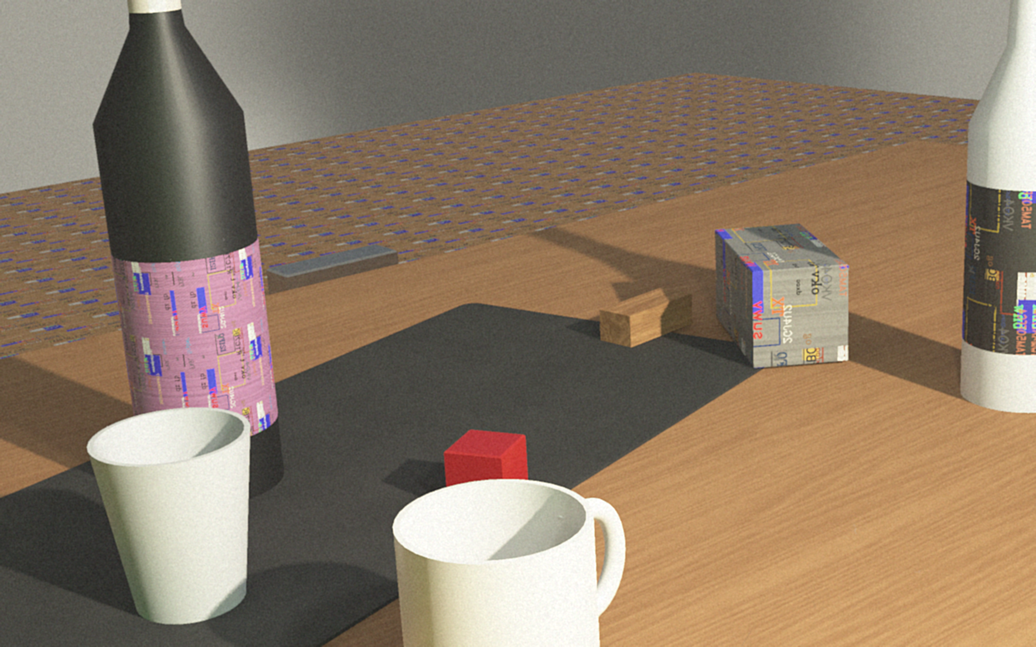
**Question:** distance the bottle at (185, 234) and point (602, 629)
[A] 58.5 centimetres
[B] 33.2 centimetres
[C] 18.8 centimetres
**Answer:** [B]

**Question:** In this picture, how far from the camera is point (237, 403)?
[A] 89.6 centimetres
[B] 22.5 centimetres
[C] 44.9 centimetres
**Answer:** [A]

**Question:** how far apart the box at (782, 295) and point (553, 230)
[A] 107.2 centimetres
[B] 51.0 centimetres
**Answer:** [B]

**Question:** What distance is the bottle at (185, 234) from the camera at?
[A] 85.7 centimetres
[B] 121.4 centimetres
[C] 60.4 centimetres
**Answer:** [A]

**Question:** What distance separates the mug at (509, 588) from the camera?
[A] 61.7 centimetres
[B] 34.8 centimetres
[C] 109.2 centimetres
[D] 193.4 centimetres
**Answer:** [A]

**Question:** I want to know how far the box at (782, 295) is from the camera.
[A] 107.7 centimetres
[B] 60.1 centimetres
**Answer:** [A]

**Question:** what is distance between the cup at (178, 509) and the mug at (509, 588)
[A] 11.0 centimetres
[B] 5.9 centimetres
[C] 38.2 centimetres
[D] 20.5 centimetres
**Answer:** [D]

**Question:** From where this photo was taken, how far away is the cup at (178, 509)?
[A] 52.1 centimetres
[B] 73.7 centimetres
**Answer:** [B]

